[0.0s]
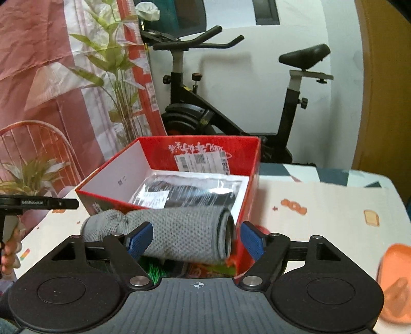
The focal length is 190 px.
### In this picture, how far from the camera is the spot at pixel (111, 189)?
0.393 m

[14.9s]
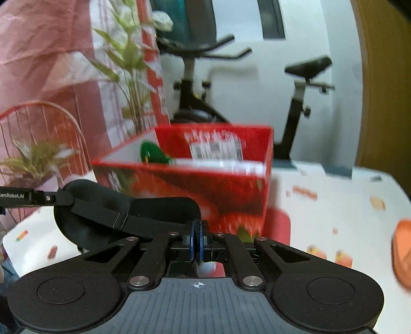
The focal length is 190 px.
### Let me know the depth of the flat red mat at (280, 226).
0.295 m

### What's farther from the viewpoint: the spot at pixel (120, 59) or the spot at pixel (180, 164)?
the spot at pixel (120, 59)

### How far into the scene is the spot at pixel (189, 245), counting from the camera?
0.093 m

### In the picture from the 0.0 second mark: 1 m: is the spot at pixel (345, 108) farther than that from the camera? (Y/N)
N

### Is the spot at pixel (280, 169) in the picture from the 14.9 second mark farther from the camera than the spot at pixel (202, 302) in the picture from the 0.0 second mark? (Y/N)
Y

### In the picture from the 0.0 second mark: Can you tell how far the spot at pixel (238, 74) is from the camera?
0.994 m

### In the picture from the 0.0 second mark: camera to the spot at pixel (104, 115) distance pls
0.648 m

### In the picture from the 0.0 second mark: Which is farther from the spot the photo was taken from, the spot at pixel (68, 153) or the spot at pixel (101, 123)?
the spot at pixel (101, 123)

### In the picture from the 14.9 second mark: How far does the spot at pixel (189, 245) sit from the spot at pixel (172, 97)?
1.116 m

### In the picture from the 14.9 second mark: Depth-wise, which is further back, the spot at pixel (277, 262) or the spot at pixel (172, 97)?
the spot at pixel (172, 97)

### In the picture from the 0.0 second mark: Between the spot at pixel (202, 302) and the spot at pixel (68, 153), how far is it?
0.663 m

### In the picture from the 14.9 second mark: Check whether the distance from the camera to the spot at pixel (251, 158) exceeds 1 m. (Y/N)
N

